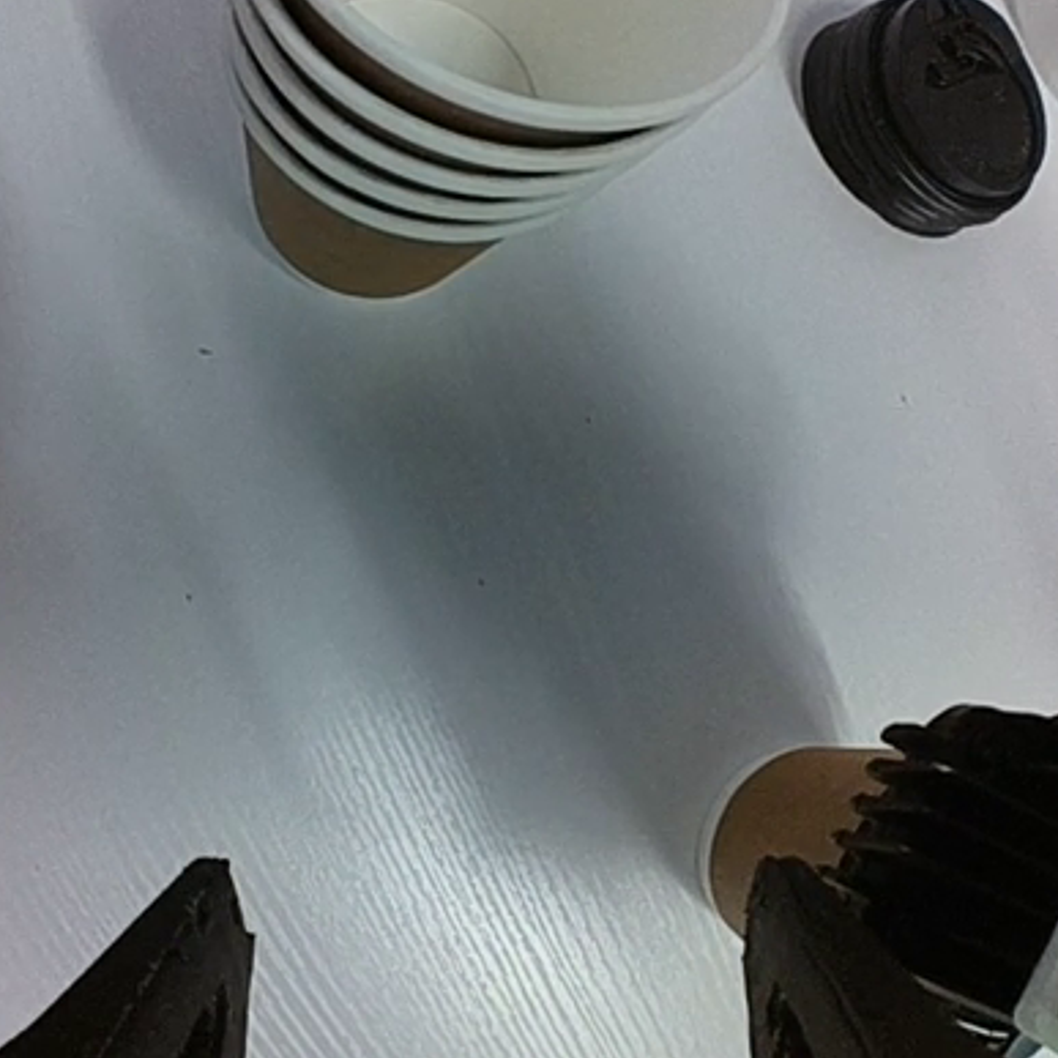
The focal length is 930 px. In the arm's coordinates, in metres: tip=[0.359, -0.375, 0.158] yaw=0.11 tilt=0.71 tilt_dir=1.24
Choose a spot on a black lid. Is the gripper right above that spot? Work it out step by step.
Black lid: at (922, 97)
Going straight down, the gripper lands at: (308, 731)
Error right in the picture ≈ 0.186 m
Error up in the picture ≈ 0.199 m
Picture right, in the arm's axes = (cos(yaw), sin(yaw)) = (cos(0.11), sin(0.11)) = (0.994, 0.110)
Picture up, in the arm's axes = (-sin(yaw), cos(yaw)) = (-0.110, 0.994)
Move = error right × picture right + error up × picture up = 0.186 × (0.994, 0.110) + 0.199 × (-0.110, 0.994) = (0.163, 0.218) m
Target = tip + move = (0.359, -0.375) + (0.163, 0.218) = (0.522, -0.157) m
Distance to move = √(0.163² + 0.218²) = 0.272 m
Lined up (within 0.02 m)? 0.272 ≥ 0.02, so no
